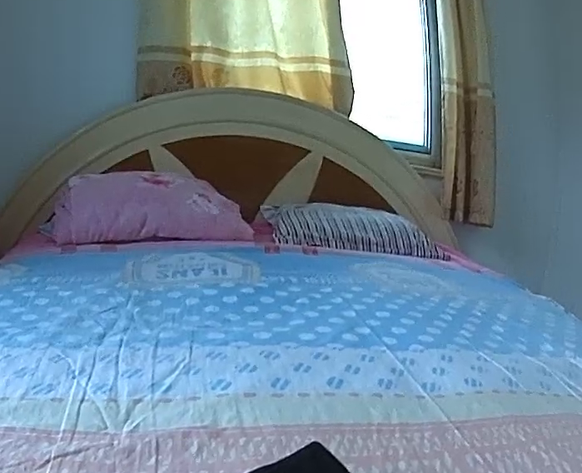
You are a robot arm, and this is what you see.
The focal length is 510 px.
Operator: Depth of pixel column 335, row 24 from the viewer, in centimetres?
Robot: approximately 201.4 centimetres
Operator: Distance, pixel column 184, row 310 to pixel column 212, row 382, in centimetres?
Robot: approximately 30.8 centimetres
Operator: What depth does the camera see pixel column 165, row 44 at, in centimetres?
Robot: approximately 184.5 centimetres
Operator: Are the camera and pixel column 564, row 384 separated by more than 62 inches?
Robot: no
